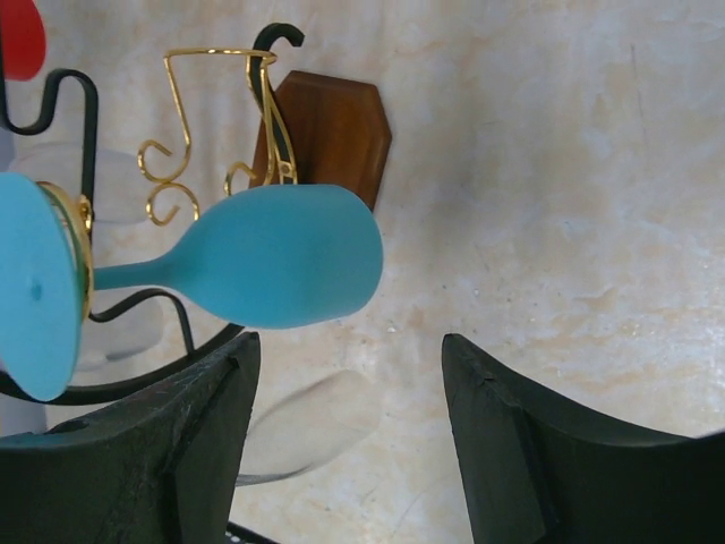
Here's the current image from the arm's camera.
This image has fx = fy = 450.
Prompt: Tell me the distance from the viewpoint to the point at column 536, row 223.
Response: 32.3 centimetres, roughly.

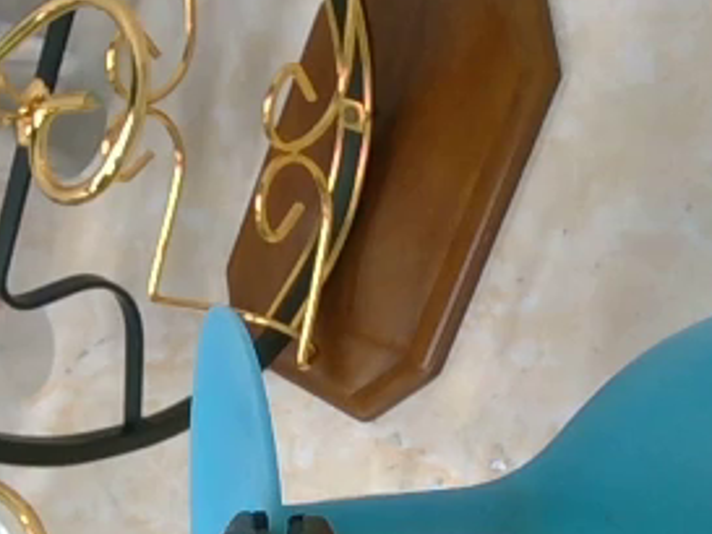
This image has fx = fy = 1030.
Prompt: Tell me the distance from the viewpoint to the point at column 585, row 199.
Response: 45.2 centimetres, roughly.

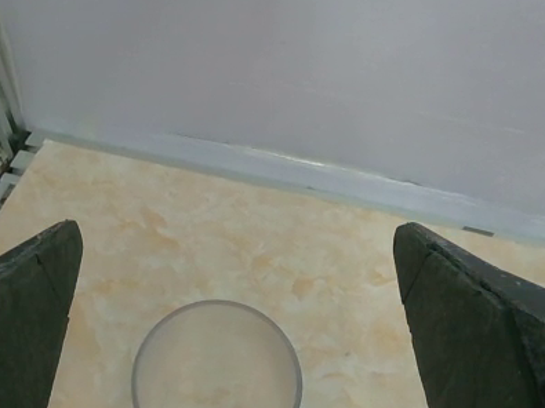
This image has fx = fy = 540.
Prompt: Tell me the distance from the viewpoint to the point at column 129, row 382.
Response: 37.0 centimetres, roughly.

